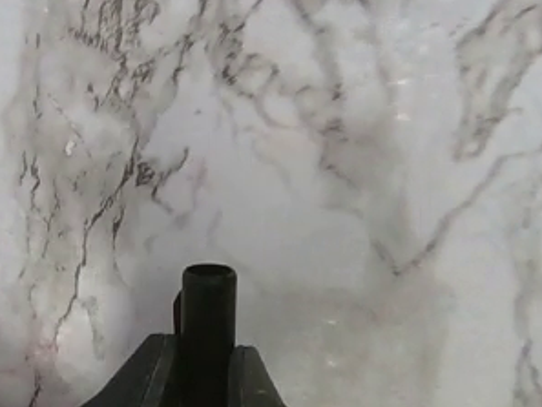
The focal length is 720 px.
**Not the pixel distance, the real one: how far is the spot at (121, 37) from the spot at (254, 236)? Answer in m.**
approximately 0.06 metres

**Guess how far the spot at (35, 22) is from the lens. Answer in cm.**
approximately 16 centimetres

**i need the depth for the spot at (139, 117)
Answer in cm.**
approximately 17 centimetres

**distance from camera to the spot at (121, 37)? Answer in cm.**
approximately 17 centimetres

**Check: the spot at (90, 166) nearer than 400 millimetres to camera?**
yep

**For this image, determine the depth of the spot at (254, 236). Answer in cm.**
approximately 17 centimetres

